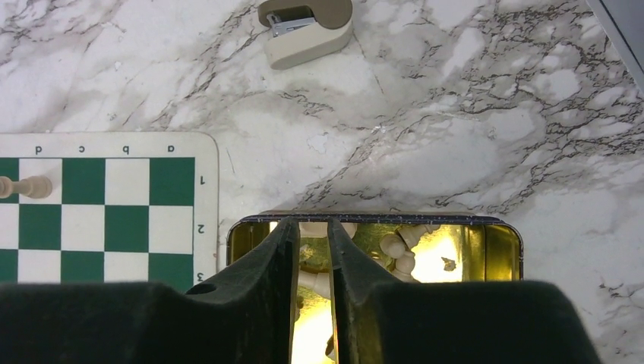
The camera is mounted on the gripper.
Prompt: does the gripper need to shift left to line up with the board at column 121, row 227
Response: yes

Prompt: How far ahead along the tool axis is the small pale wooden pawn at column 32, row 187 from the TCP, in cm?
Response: Approximately 7.7cm.

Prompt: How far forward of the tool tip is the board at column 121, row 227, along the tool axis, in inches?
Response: About 2.3in along the axis.

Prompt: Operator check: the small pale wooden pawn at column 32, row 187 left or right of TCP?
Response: I'm going with left.

